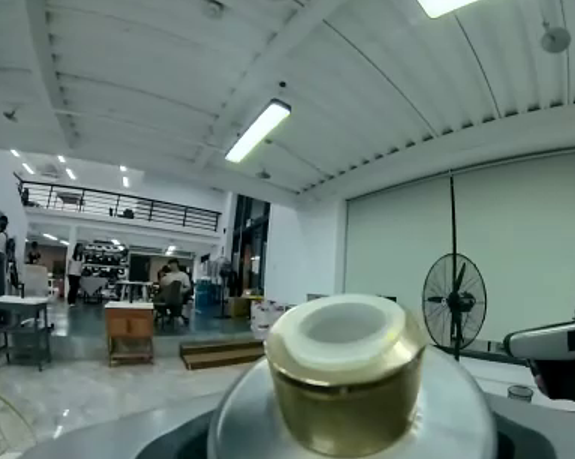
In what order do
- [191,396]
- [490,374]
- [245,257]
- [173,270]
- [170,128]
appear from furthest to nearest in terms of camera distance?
[245,257], [173,270], [170,128], [191,396], [490,374]

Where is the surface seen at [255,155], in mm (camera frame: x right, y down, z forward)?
(-473, -1078, 3403)

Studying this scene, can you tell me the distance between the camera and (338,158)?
3.187 meters

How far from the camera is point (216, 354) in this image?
2999mm

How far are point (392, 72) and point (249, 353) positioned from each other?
12.490 feet

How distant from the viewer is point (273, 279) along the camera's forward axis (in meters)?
4.986

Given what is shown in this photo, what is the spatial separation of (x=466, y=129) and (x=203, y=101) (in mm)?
2817

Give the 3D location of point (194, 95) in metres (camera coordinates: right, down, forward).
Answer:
(-0.994, -1.385, 2.285)

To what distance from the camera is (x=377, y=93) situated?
193.8 centimetres

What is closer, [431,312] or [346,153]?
[431,312]

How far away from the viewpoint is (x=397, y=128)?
234.0 cm

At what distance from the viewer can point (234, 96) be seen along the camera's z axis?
218.4 centimetres

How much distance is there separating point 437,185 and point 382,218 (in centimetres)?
92.3

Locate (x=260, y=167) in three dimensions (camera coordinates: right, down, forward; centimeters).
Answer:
(-44.3, -99.3, 374.8)

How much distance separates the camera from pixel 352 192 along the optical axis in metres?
3.528

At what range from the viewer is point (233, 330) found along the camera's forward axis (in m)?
3.941

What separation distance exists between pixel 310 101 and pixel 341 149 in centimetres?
92.1

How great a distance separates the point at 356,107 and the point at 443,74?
0.887 m

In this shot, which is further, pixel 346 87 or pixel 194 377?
pixel 194 377

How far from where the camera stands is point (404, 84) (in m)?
1.746

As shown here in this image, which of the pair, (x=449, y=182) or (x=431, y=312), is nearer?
(x=431, y=312)

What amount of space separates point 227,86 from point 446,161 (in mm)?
2435

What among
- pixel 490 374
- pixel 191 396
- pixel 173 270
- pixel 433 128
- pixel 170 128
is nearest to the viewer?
pixel 490 374
